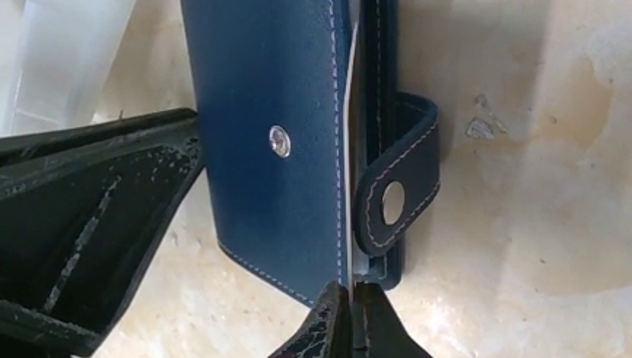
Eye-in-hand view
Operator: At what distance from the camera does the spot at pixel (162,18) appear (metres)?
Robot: Approx. 0.234 m
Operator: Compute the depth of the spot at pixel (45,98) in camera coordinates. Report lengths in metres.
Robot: Approx. 0.234 m
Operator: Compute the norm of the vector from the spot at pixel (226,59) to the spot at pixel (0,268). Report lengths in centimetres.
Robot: Approx. 9.1 cm
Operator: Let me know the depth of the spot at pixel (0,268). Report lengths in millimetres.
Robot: Approx. 194 mm
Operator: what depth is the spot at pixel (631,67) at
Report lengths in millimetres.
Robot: Approx. 126 mm
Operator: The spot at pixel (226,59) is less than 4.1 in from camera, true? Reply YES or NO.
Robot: NO
